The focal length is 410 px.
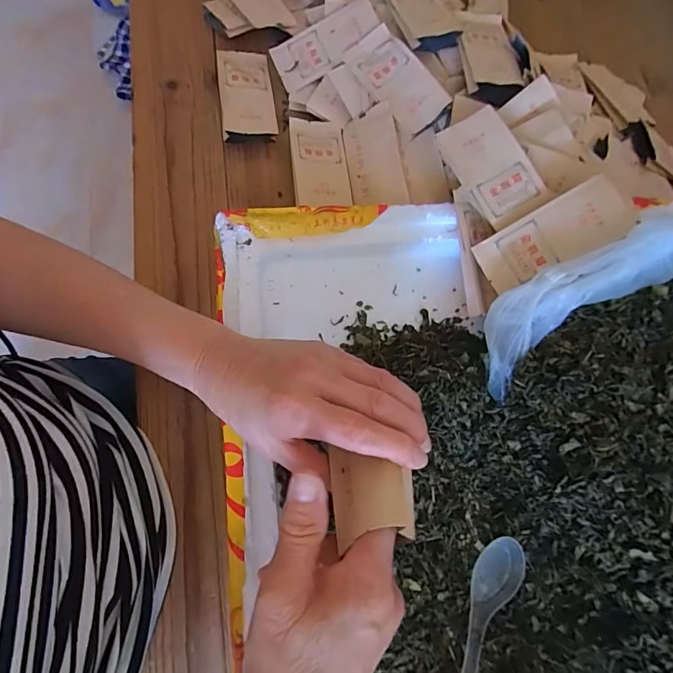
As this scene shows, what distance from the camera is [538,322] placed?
29.6 centimetres

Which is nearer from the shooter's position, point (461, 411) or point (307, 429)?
point (307, 429)

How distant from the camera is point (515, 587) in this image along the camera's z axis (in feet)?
0.96

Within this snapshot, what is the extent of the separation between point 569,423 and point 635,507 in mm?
58

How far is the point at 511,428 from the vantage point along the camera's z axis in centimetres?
29.9

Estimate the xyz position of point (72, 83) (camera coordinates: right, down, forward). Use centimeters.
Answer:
(-67.5, -64.7, 105.2)

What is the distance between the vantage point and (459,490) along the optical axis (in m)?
0.32

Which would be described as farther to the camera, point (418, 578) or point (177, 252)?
point (177, 252)

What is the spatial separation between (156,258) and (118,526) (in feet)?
0.71

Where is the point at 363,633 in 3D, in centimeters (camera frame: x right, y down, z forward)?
(1.2, 13.1, 18.1)

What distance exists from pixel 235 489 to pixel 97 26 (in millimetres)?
1313

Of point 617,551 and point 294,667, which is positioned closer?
point 294,667

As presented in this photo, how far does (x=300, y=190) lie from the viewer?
0.37 meters

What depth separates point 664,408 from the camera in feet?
0.89

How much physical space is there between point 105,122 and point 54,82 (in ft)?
0.73

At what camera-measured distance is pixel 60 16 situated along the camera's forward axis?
3.715 ft

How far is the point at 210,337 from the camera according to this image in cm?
26.9

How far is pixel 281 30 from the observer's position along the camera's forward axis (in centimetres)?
42.5

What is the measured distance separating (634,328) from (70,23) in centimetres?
152.2

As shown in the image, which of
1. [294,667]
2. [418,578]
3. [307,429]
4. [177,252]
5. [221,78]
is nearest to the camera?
[294,667]

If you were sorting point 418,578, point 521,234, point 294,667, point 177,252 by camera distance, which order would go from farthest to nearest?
point 177,252 → point 521,234 → point 418,578 → point 294,667

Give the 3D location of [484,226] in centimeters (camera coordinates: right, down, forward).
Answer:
(12.9, -9.6, 35.9)

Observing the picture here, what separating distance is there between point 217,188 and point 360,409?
0.28 m
